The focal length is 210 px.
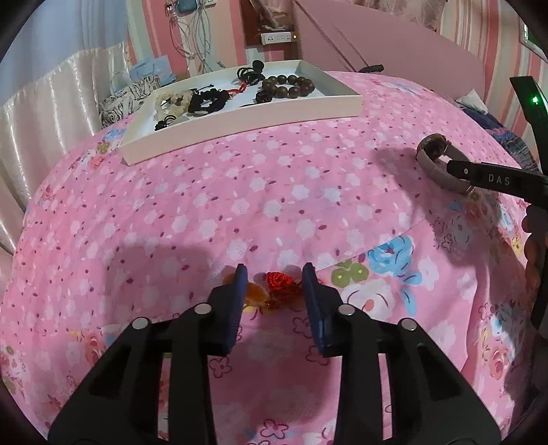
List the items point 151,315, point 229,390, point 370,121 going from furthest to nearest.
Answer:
point 370,121 → point 151,315 → point 229,390

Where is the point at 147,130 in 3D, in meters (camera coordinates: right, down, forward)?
(-0.206, -0.143, 0.280)

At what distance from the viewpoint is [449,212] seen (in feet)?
0.50

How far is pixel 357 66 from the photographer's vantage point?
819mm

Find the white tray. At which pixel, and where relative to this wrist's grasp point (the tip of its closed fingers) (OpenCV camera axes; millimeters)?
(240, 113), offset (-38, -156, 92)

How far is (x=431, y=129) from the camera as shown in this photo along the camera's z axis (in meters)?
0.24

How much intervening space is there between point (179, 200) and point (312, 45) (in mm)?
980

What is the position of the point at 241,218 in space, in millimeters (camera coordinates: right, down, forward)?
(-24, 0, 163)

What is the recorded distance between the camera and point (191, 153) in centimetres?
22.6

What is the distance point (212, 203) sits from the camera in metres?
0.17

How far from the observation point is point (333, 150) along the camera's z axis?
211 mm

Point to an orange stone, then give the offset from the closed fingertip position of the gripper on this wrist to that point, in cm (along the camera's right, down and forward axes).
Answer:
(256, 294), offset (-1.0, 1.2, -0.6)

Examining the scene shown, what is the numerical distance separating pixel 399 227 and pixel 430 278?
48 mm

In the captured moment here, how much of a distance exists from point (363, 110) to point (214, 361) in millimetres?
343

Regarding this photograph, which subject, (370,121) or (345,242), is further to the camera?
(370,121)

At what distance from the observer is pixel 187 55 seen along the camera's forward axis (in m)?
0.72

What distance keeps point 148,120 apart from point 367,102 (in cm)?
38.0

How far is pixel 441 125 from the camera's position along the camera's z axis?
0.813 ft

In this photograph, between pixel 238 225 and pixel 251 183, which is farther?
pixel 251 183
